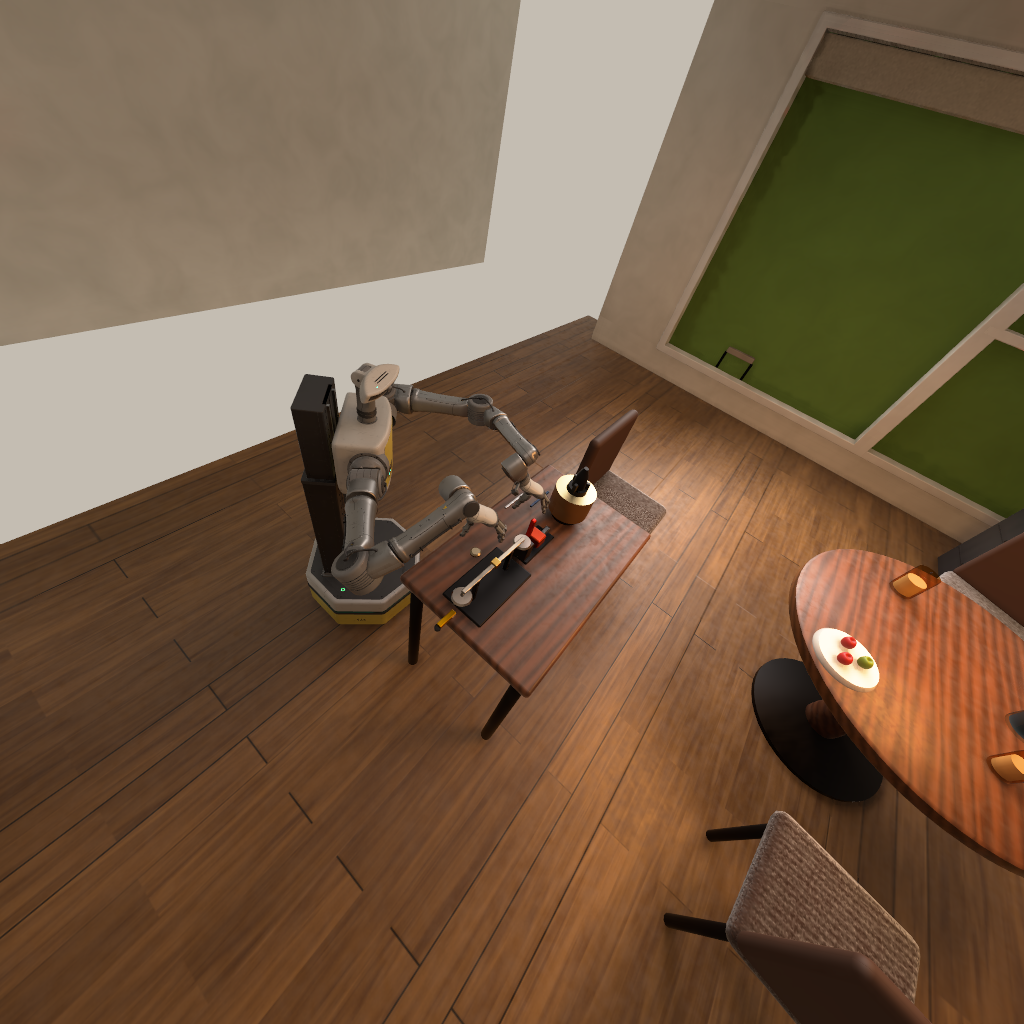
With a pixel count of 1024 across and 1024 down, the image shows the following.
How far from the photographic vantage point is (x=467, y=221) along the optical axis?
5.288m

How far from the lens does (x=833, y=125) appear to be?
10.440ft

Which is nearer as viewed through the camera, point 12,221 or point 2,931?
point 2,931

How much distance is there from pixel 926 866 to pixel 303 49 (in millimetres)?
6493

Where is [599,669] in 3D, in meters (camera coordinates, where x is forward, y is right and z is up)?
(2.189, 0.479, -0.862)

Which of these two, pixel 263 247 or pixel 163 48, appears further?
pixel 263 247

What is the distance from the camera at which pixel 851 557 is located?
2.053 metres

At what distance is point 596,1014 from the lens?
1375mm

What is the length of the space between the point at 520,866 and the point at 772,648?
6.354 ft

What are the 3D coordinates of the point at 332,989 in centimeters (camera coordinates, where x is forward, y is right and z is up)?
(129.2, -58.0, -154.2)

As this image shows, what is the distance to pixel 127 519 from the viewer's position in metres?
2.183

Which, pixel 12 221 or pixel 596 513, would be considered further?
pixel 12 221

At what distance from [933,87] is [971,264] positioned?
126.2cm

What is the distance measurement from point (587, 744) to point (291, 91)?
5.129 m

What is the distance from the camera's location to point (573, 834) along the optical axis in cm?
168.8

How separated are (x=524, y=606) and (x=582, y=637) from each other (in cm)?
100.3

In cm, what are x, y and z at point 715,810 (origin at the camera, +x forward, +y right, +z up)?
(185.9, 94.6, -138.7)

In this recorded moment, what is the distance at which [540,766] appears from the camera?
5.992ft

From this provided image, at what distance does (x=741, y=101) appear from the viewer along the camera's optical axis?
3.208m

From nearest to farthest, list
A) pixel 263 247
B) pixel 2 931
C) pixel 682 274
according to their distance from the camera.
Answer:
pixel 2 931 → pixel 263 247 → pixel 682 274

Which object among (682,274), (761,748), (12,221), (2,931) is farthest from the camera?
(682,274)

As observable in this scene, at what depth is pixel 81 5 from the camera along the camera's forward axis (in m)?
2.296

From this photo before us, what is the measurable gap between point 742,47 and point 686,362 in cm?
234.5
